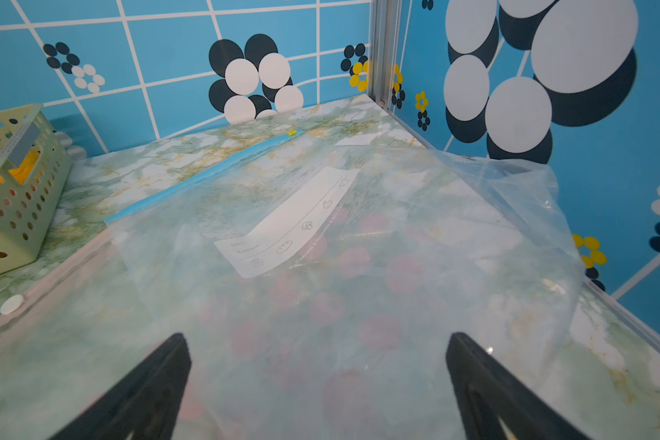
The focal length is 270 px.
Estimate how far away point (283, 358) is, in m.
0.193
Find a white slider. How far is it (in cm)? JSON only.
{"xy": [12, 304], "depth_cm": 24.0}
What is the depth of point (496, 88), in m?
0.331
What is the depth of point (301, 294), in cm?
22.6
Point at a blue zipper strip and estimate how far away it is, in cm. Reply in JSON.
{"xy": [204, 175], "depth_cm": 35.4}
